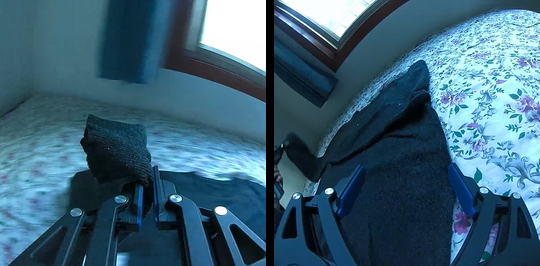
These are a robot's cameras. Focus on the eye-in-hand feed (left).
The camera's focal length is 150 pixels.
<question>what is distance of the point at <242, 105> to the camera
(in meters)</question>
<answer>~0.587 meters</answer>
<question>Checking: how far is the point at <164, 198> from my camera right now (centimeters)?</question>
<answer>~8.2 centimeters</answer>
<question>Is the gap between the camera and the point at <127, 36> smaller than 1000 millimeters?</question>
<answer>yes</answer>
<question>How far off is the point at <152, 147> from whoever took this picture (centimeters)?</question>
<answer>~48.2 centimeters</answer>
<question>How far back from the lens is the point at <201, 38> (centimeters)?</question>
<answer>~54.8 centimeters</answer>
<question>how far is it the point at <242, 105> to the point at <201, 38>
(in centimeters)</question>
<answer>~40.5 centimeters</answer>
